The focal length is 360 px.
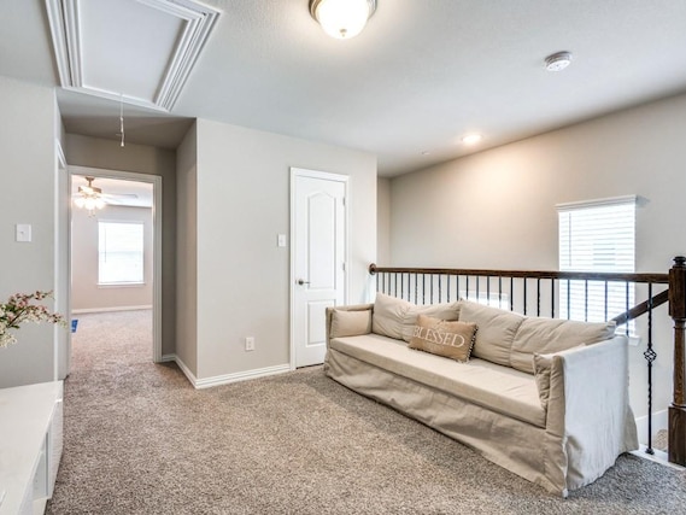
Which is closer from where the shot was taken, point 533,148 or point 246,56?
point 246,56

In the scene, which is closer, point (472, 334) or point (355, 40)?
point (355, 40)

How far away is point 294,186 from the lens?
12.4 ft

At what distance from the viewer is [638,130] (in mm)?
3173

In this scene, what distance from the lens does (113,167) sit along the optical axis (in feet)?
12.4

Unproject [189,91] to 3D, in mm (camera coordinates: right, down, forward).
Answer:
(-1156, -1253, 2695)

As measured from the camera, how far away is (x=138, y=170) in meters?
3.93

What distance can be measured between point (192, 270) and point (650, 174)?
4029mm

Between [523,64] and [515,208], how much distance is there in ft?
6.45

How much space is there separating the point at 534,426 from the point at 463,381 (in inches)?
17.5

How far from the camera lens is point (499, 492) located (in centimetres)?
179

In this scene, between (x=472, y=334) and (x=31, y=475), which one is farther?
(x=472, y=334)

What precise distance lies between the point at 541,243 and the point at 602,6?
2.40 metres

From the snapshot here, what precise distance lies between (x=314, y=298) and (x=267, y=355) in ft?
2.52

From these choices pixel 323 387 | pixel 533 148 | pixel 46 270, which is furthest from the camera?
pixel 533 148

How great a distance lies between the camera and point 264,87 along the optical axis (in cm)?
269

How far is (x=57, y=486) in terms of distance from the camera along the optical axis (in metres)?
1.75

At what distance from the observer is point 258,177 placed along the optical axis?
356cm

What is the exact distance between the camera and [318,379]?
3.43 metres

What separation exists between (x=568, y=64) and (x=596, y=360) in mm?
1837

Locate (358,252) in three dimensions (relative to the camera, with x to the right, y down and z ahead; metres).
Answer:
(0.18, -0.06, 4.35)

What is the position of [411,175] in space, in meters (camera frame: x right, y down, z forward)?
(1.02, -1.22, 5.49)

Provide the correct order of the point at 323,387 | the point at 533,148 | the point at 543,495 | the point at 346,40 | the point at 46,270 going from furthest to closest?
1. the point at 533,148
2. the point at 323,387
3. the point at 46,270
4. the point at 346,40
5. the point at 543,495
